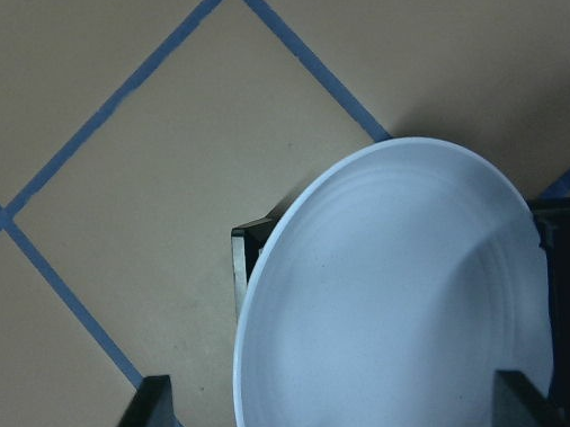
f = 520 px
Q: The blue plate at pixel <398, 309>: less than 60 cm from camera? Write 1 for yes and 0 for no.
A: 1
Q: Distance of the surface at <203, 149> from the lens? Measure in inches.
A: roughly 14 in
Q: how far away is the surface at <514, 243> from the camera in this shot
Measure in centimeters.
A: roughly 26 cm
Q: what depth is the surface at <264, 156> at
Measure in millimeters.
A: roughly 340 mm
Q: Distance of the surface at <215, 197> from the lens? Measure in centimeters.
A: roughly 35 cm
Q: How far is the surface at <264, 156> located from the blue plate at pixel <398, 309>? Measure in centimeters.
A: roughly 13 cm
